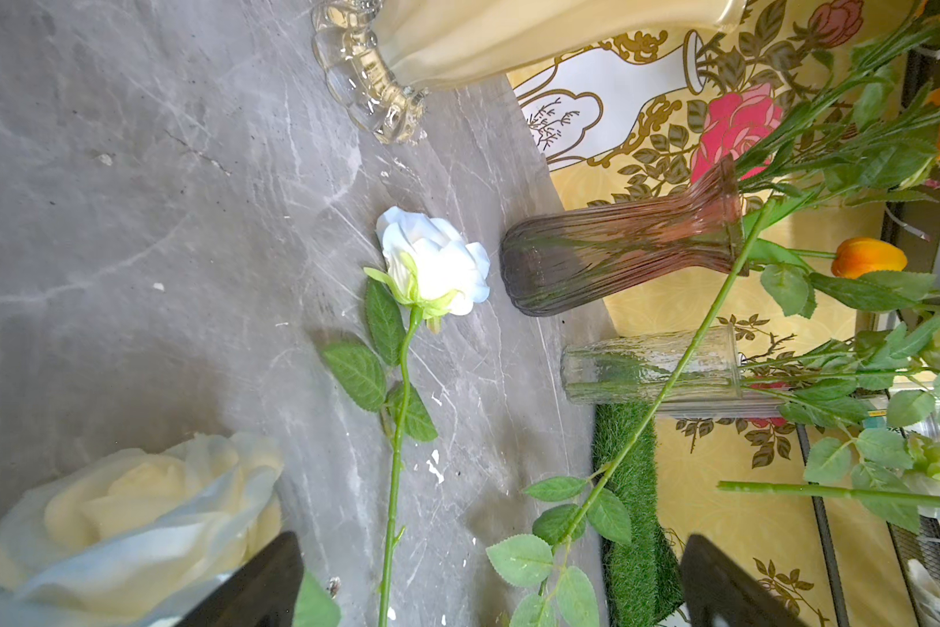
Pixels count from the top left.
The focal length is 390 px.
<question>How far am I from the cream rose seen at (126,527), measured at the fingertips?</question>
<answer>about 109 millimeters</answer>
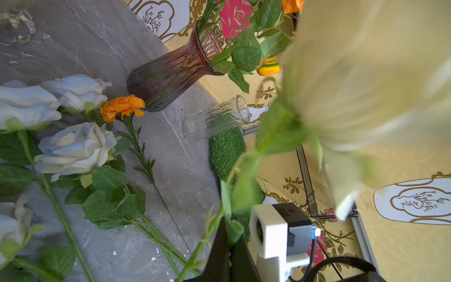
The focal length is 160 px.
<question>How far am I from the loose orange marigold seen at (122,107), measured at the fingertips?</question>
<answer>about 291 millimeters</answer>
